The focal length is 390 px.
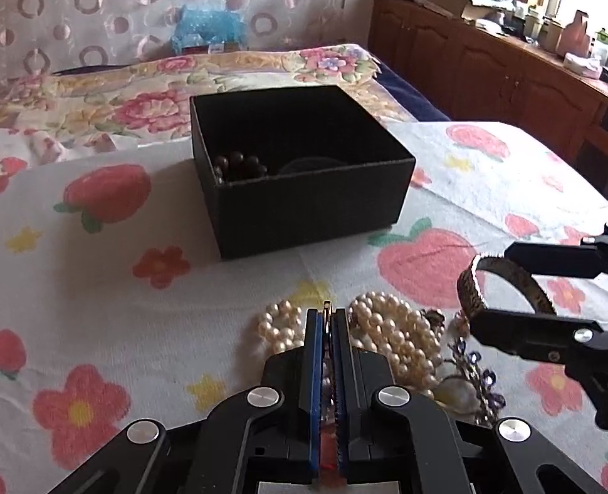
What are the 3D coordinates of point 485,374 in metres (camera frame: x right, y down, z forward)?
(0.091, 0.067, 0.174)

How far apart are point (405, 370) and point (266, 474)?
120mm

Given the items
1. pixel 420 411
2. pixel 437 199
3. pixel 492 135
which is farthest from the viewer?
pixel 492 135

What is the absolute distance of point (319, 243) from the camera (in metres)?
0.251

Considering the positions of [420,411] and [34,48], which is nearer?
[420,411]

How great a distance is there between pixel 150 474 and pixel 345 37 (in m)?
2.350

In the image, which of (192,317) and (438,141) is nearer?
(192,317)

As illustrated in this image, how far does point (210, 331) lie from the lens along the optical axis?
0.196 metres

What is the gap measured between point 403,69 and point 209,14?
1080 millimetres

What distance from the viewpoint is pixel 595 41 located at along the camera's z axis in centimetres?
108.0

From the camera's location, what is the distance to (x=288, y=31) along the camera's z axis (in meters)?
1.879

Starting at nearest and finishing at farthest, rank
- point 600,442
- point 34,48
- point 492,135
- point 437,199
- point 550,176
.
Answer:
point 600,442
point 437,199
point 550,176
point 492,135
point 34,48

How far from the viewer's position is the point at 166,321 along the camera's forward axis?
197mm

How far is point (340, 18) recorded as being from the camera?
1921 mm

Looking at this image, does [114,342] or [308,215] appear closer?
[114,342]

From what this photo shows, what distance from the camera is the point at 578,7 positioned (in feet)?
4.204

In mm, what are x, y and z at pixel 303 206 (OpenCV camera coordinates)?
(0, -24, 223)

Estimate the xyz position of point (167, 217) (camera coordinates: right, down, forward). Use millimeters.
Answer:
(-95, -20, 256)

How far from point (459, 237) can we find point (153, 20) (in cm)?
197.1

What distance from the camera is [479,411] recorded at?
0.546 ft

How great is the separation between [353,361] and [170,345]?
0.412 ft

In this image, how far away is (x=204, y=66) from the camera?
3.879 ft

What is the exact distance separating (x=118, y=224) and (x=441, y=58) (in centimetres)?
178.7
